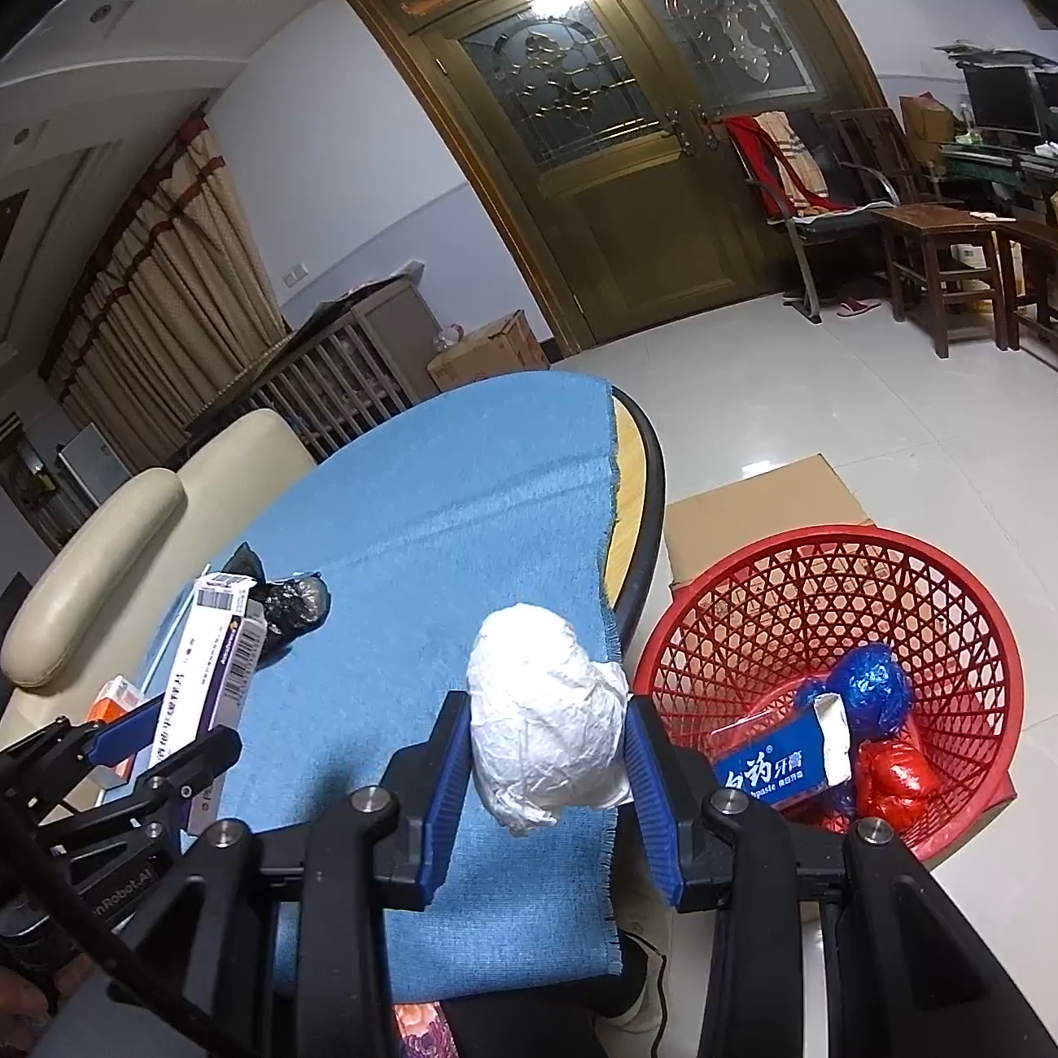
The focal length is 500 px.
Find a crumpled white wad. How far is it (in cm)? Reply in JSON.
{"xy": [545, 716], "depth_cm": 11.0}
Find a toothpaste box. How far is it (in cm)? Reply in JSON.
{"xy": [779, 764], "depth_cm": 27.3}
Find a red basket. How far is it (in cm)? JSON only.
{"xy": [819, 585], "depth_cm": 33.7}
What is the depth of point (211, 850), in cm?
6.0
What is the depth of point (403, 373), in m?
2.114
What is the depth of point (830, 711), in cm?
27.2
